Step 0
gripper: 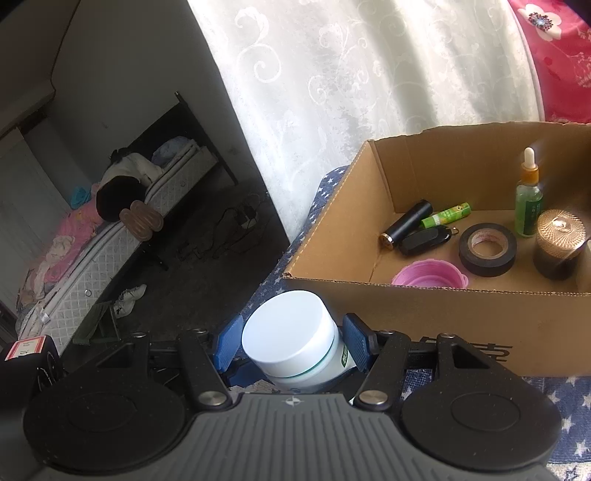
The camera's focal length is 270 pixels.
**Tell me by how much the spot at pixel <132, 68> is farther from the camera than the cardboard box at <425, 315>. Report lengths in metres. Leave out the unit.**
1.588

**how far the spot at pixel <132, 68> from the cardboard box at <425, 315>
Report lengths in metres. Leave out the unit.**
2.747

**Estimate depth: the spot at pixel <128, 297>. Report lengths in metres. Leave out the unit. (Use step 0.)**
1.584

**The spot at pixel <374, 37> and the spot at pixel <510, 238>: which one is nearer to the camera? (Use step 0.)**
spot at pixel <510, 238>

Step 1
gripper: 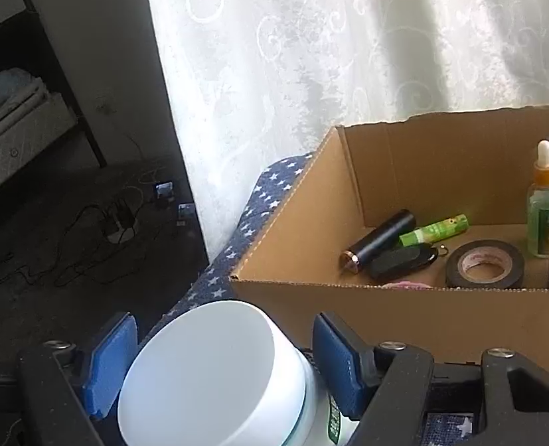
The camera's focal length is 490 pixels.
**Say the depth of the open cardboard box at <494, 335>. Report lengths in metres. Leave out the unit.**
0.232

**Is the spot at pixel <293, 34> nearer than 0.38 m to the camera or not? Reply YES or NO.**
NO

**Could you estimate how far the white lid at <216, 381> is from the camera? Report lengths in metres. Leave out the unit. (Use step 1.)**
0.102

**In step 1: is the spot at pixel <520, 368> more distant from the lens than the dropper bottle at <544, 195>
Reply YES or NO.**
NO

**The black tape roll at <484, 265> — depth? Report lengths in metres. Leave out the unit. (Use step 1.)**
0.381

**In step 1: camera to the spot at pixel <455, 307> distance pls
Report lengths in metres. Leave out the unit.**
0.232

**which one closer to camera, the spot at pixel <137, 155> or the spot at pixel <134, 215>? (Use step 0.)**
spot at pixel <134, 215>

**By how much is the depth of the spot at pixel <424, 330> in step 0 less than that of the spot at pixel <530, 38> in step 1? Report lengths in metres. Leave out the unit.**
0.818

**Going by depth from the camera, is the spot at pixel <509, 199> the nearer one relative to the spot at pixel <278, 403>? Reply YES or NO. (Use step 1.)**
NO

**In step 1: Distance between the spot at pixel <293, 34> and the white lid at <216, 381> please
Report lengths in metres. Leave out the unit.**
0.621

